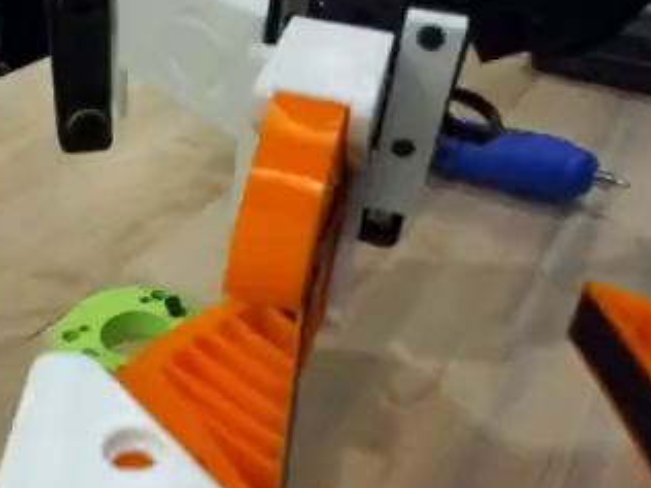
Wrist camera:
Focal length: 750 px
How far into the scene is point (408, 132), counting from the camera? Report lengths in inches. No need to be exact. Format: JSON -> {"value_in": 10}
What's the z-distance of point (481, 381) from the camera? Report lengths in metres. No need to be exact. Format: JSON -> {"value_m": 0.42}
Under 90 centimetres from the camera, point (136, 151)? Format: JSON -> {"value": true}
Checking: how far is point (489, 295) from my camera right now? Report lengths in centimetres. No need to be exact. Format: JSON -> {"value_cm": 49}
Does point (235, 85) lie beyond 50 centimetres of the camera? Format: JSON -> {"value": false}
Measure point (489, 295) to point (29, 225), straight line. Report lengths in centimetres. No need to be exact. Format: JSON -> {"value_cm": 31}
